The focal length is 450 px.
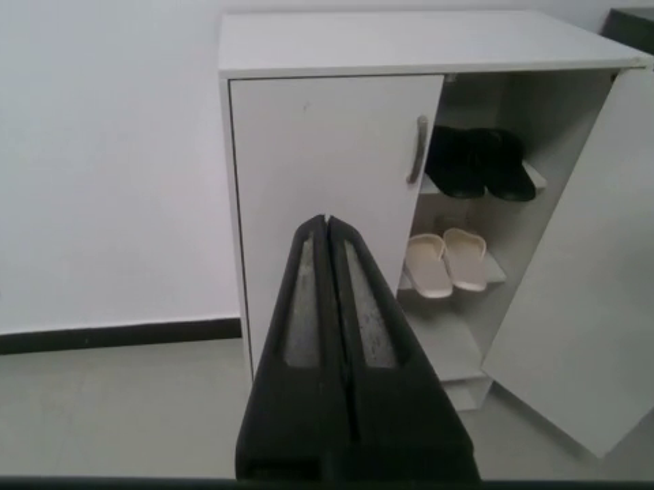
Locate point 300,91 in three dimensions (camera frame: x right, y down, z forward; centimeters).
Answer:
(-2.8, -15.6, 45.5)

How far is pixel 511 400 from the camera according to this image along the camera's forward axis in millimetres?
1005

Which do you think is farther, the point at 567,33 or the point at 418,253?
the point at 418,253

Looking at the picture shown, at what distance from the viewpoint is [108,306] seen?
36.88 inches

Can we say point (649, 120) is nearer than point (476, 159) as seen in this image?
Yes

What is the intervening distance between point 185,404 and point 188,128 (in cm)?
57.5

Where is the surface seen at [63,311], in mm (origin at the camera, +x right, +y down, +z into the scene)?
(-577, 144, 922)

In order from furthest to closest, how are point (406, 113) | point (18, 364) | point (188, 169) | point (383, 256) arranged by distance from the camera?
point (18, 364) → point (188, 169) → point (383, 256) → point (406, 113)

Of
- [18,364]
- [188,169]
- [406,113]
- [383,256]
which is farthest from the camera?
[18,364]

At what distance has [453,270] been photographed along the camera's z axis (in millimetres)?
791

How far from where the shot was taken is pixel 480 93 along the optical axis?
2.583 feet

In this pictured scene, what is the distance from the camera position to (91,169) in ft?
2.412

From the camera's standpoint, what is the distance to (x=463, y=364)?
2.950ft

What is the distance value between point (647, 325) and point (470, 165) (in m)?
0.316

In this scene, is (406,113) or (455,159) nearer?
(406,113)

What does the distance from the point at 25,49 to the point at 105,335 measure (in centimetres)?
61.7

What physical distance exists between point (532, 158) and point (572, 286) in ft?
0.672

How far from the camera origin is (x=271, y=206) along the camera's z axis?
53.5cm

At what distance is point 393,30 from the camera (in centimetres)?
57.0

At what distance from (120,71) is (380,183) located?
1.422 feet

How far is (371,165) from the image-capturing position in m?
0.531

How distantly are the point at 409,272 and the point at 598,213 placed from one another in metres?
0.291

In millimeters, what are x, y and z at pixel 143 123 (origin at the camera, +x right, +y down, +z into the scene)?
(-300, -199, 704)
